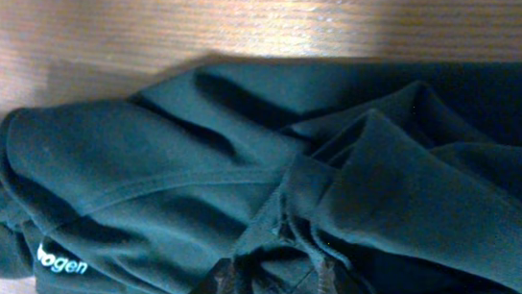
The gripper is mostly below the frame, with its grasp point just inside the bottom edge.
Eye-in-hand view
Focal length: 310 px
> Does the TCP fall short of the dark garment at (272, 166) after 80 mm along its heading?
No
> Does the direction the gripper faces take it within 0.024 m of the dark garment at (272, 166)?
Yes
